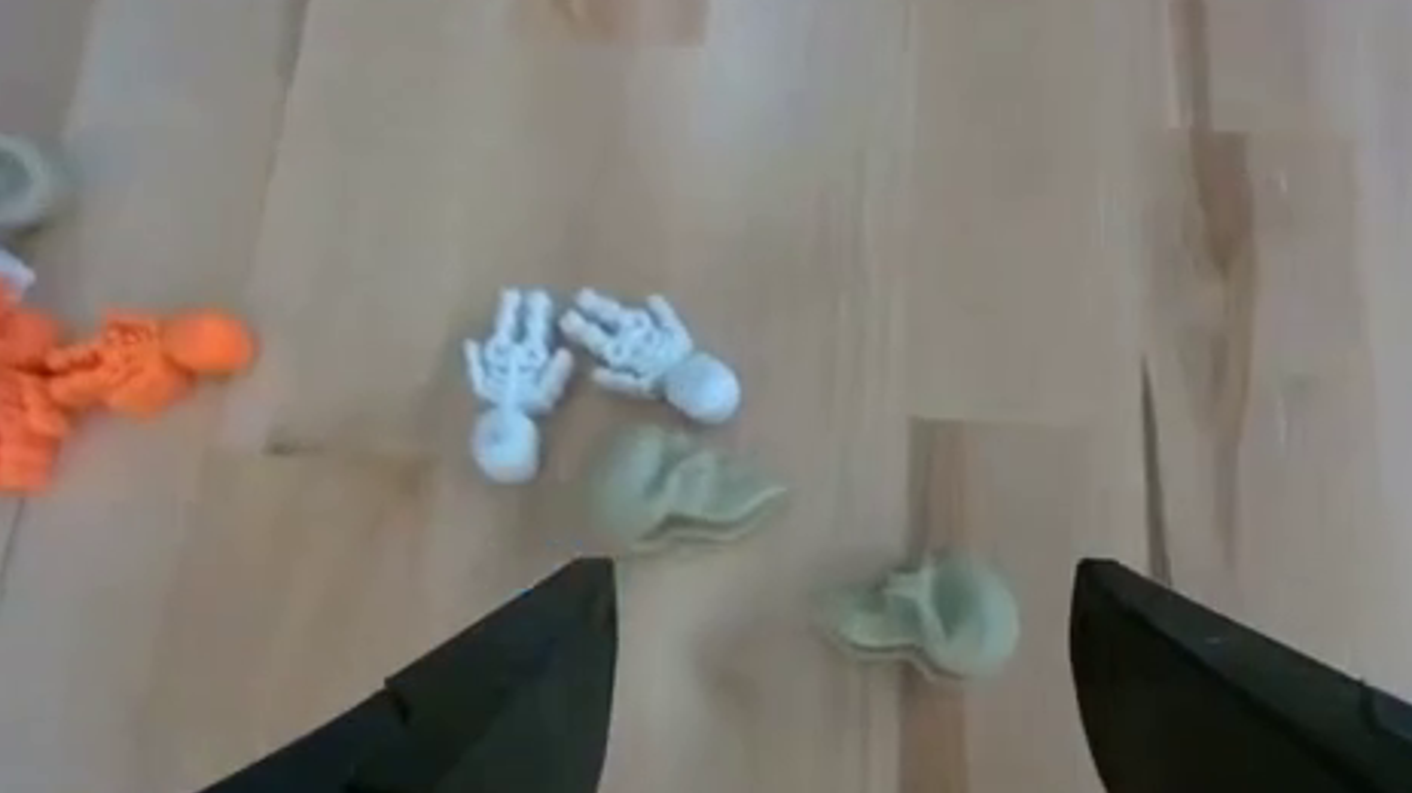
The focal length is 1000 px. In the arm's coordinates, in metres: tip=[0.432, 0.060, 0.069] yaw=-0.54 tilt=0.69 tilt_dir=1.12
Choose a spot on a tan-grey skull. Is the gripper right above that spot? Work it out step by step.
Tan-grey skull: pixel (928, 617)
Spot straight below the gripper: (858, 677)
Gap right in the picture ≈ 0.012 m
Gap up in the picture ≈ 0.011 m
Picture right, in the arm's axes = (cos(yaw), sin(yaw)) = (cos(-0.54), sin(-0.54)) = (0.858, -0.514)
Picture up, in the arm's axes = (-sin(yaw), cos(yaw)) = (0.514, 0.858)
Move = gap right × picture right + gap up × picture up = 0.012 × (0.858, -0.514) + 0.011 × (0.514, 0.858) = (0.016, 0.003) m
Goal = tip + move = (0.432, 0.060) + (0.016, 0.003) = (0.448, 0.063) m
Length of the move = √(0.016² + 0.003²) = 0.016 m
Lined up (within 0.02 m)? 0.016 < 0.02, so yes
